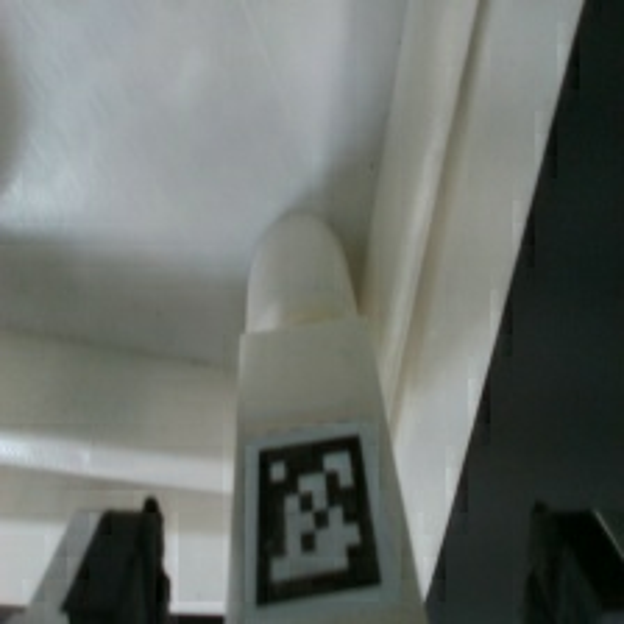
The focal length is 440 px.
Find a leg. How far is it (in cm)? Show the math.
Pixel: (313, 419)
Edges: (238, 419), (383, 419)
Size in the image = 383 - 238 = 145 px
Actual size ≈ 3.1 cm
Depth = focal length * actual size / size in the image = 440 * 3.1 / 145 = 9.4 cm
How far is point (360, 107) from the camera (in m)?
0.130
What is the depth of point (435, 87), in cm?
10.3
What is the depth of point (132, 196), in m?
0.131
